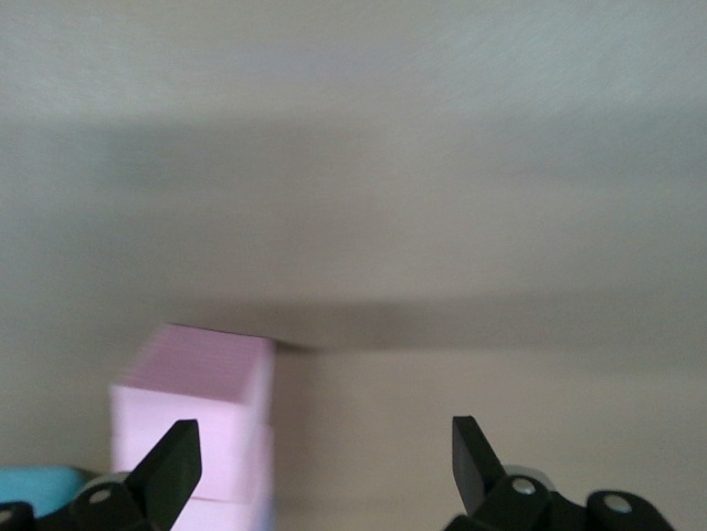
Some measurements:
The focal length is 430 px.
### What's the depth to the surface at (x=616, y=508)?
Its depth is about 9.3 cm.

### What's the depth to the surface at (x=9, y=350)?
Its depth is about 25.5 cm.

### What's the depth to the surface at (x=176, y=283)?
Its depth is about 23.8 cm.

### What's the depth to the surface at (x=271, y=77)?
Its depth is about 19.9 cm.

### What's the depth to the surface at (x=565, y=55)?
Its depth is about 19.4 cm.

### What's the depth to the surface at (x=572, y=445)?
Its depth is about 27.4 cm.

